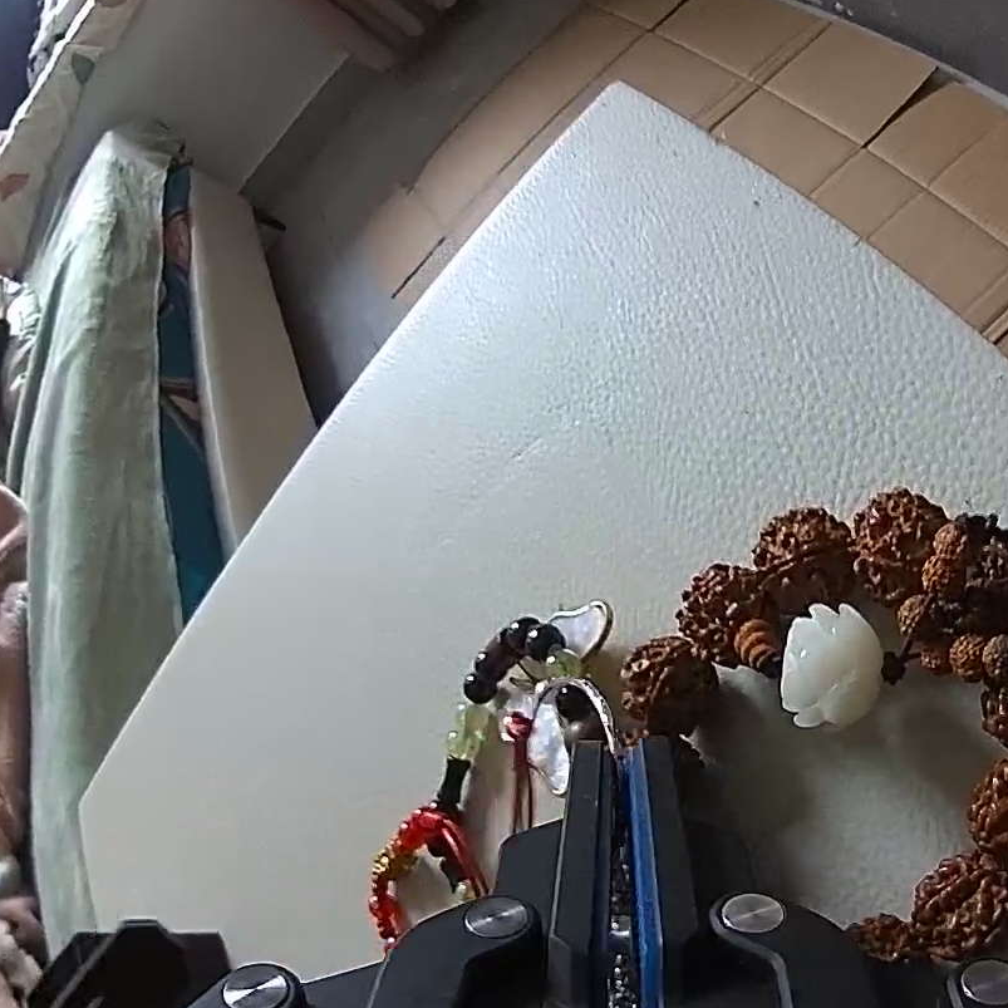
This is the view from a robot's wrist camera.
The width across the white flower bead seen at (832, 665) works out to 0.6 inches.
